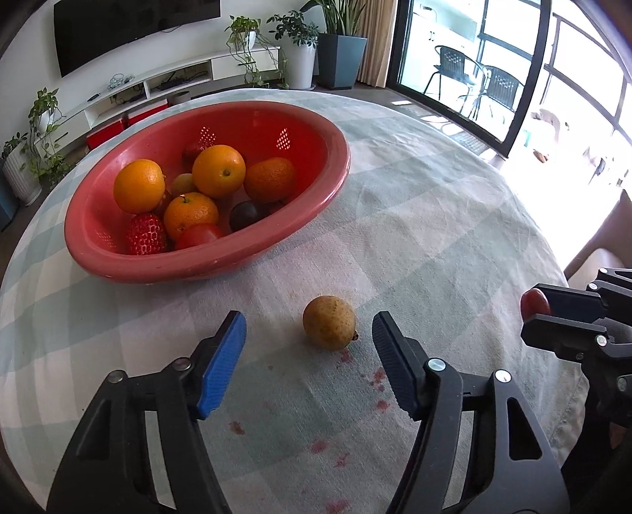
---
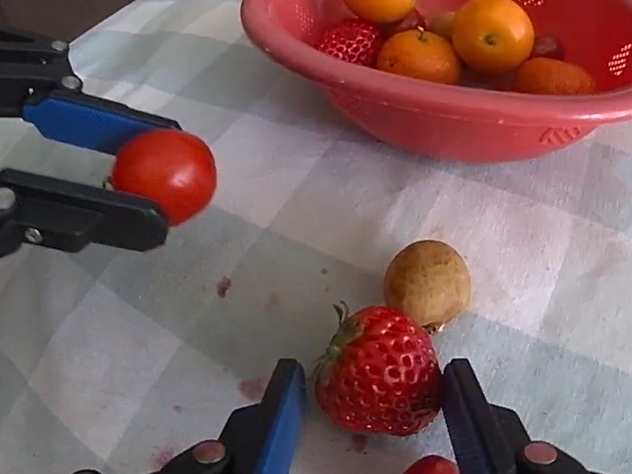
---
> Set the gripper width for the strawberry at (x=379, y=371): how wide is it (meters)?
0.032
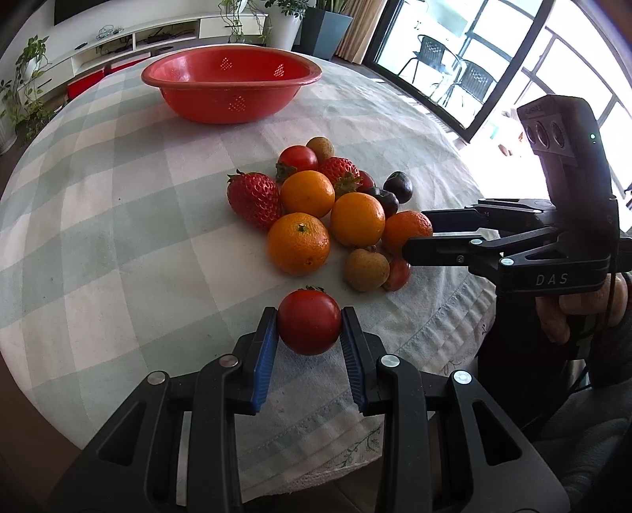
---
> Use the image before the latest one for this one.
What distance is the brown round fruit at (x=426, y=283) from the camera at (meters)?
0.124
